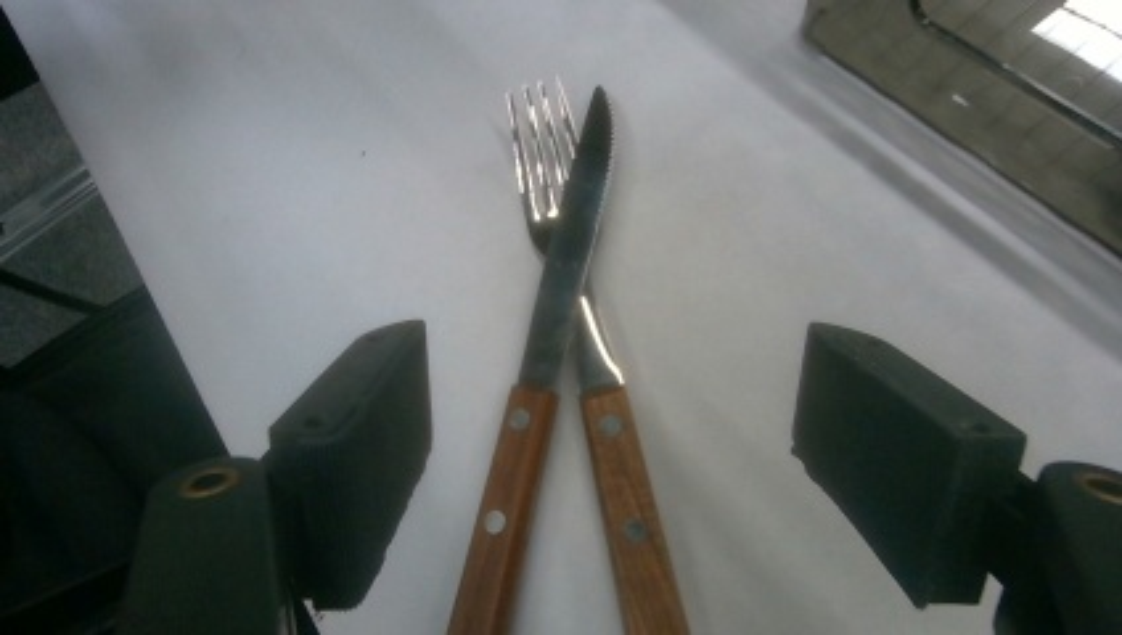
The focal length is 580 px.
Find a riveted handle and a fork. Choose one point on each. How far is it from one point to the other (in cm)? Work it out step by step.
Riveted handle: pixel (501, 535), depth ≈ 14.6 cm
Fork: pixel (652, 575), depth ≈ 13.9 cm
Offset across the image ≈ 3.8 cm
Depth offset = 14.6 - 13.9 = 0.7 cm
Total distance = √(offset across the image² + depth offset²) = √(3.8² + 0.7²) = 3.9 cm
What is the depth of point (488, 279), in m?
0.18
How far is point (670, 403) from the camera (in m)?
0.16
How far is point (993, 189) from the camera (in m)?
0.17
